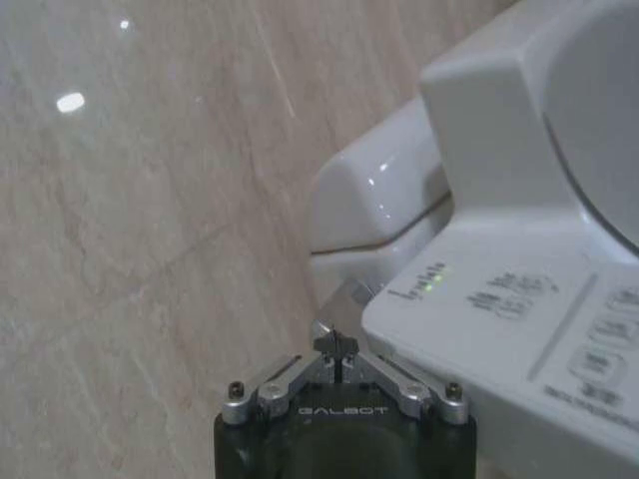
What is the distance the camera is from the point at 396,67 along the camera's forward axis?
1.437ft

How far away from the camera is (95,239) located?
0.908 ft

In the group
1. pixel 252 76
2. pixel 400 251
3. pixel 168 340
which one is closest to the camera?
pixel 400 251

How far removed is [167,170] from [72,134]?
78 mm

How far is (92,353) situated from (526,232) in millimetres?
317

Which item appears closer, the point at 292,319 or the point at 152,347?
the point at 152,347

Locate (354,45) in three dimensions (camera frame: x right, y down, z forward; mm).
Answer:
(43, -196, 418)

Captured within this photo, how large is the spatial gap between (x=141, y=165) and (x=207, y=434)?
19.6 centimetres

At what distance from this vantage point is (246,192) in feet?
1.121

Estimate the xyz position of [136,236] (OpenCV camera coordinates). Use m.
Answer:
(-0.168, -0.007, 0.291)

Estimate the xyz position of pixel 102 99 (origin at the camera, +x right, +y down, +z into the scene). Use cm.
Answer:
(-20.4, -10.2, 29.8)

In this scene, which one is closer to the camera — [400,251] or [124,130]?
[400,251]

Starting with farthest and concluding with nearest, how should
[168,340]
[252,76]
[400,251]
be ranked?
[252,76]
[168,340]
[400,251]

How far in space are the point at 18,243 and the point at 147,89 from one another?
0.483 ft

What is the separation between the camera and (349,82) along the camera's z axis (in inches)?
16.11

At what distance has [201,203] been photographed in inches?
12.61

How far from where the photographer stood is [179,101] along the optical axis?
12.94 inches

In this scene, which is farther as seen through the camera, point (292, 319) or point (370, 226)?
point (292, 319)

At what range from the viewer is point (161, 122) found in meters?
0.318

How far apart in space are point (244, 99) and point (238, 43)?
5.1 cm

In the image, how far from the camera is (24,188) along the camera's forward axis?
262 millimetres

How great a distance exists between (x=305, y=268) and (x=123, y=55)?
23.9cm

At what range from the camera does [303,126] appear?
380 mm
